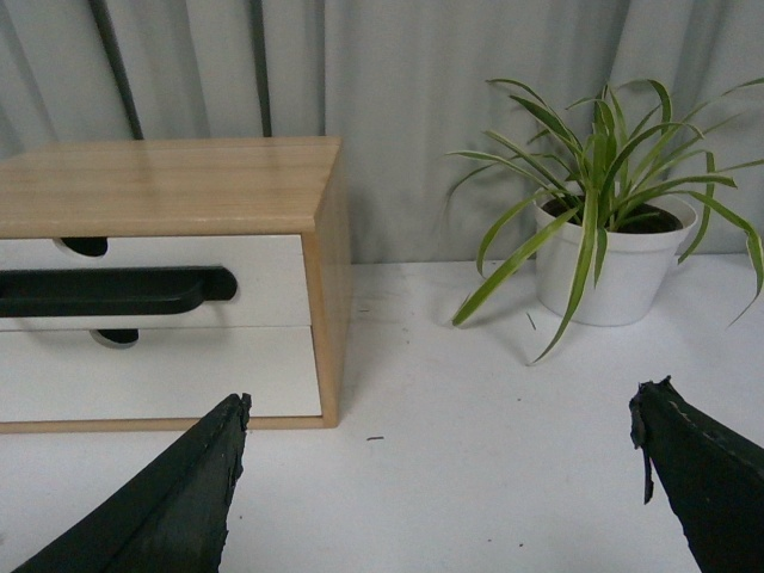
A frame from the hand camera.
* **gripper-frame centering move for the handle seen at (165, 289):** Left: 6.3 in, down: 3.7 in.
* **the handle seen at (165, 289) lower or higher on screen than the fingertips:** Higher.
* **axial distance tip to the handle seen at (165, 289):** 8.3 in.
